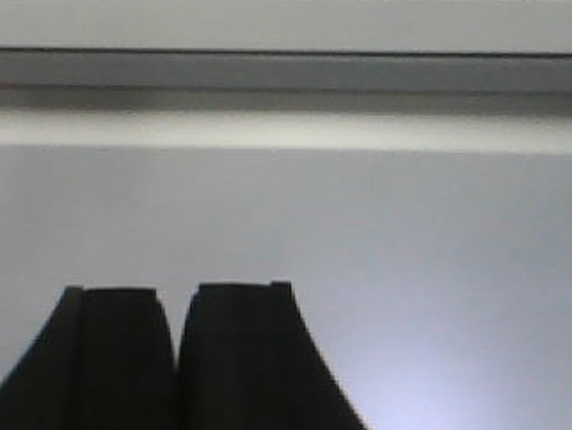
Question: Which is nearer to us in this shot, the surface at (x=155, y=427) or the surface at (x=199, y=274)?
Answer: the surface at (x=155, y=427)

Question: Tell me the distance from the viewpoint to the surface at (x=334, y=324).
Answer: 42.7 centimetres

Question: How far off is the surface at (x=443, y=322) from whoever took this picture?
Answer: 43.5 centimetres

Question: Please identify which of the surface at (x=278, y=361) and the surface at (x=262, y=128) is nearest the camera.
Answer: the surface at (x=278, y=361)

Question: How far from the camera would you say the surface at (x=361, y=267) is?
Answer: 40.7 centimetres

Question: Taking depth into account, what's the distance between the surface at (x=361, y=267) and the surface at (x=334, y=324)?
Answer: 3.6 centimetres

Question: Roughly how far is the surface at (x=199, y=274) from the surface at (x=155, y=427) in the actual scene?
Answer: 31.2 centimetres

